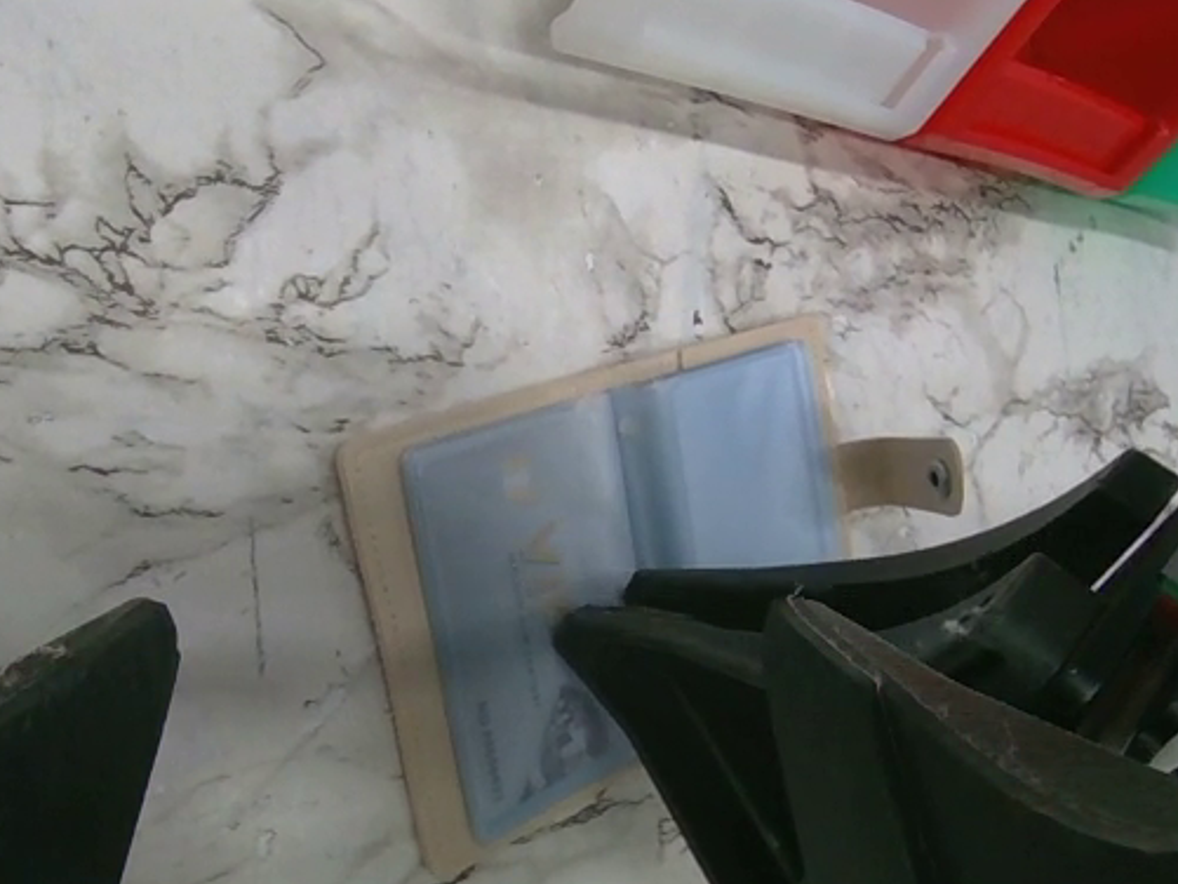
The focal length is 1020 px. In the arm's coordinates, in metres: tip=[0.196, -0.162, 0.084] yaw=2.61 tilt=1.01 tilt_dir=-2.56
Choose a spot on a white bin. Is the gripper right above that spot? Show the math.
White bin: pixel (826, 17)
Where the gripper would land: (276, 583)
Offset right in the image ~ 0.114 m
Offset up in the image ~ 0.128 m
Image right, in the arm's axes = (cos(yaw), sin(yaw)) = (cos(2.61), sin(2.61)) = (-0.862, 0.507)
Image up, in the arm's axes = (-sin(yaw), cos(yaw)) = (-0.507, -0.862)
Move = offset right * image right + offset up * image up = 0.114 * (-0.862, 0.507) + 0.128 * (-0.507, -0.862) = (-0.163, -0.053) m
Goal = tip + move = (0.196, -0.162) + (-0.163, -0.053) = (0.033, -0.215) m
Length of the move = sqrt((-0.163)**2 + (-0.053)**2) = 0.171 m
Lined up (within 0.02 m)? 0.171 >= 0.02, so no
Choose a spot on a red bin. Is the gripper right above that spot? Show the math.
Red bin: pixel (1160, 10)
Where the gripper would land: (276, 583)
Offset right in the image ~ 0.273 m
Offset up in the image ~ 0.171 m
Image right, in the arm's axes = (cos(yaw), sin(yaw)) = (cos(2.61), sin(2.61)) = (-0.862, 0.507)
Image up, in the arm's axes = (-sin(yaw), cos(yaw)) = (-0.507, -0.862)
Move = offset right * image right + offset up * image up = 0.273 * (-0.862, 0.507) + 0.171 * (-0.507, -0.862) = (-0.322, -0.009) m
Goal = tip + move = (0.196, -0.162) + (-0.322, -0.009) = (-0.126, -0.171) m
Length of the move = sqrt((-0.322)**2 + (-0.009)**2) = 0.322 m
Lined up (within 0.02 m)? 0.322 >= 0.02, so no
